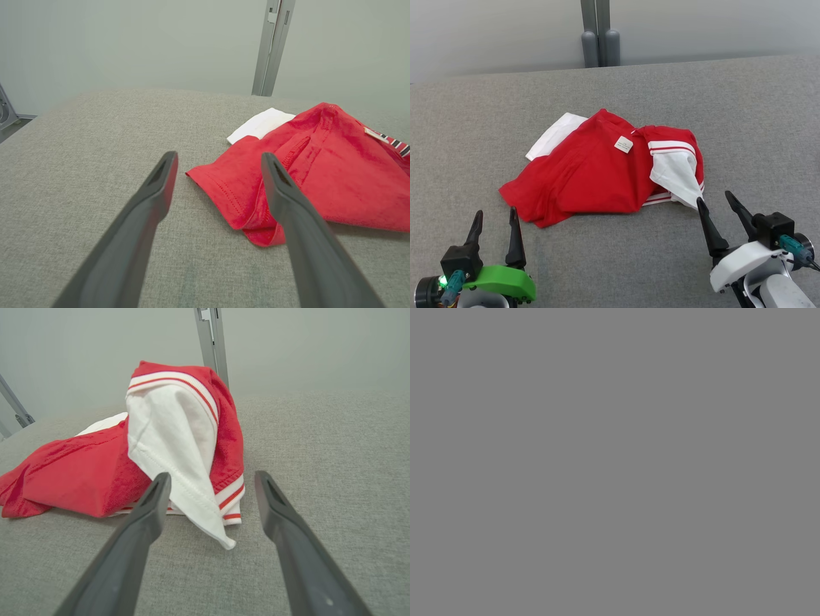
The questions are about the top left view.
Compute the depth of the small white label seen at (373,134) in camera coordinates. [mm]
Along the camera's viewing axis, the small white label seen at (373,134) is 236 millimetres out.

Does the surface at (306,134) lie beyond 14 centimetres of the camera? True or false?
True.

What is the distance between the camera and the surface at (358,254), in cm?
The camera is separated from the surface at (358,254) by 16.7 centimetres.

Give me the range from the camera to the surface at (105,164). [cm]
The distance from the camera to the surface at (105,164) is 23.9 centimetres.

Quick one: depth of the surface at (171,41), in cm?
The surface at (171,41) is at a depth of 64.2 centimetres.

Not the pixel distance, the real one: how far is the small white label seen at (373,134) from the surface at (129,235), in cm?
In the real scene, the small white label seen at (373,134) and the surface at (129,235) are separated by 28.6 centimetres, point to point.

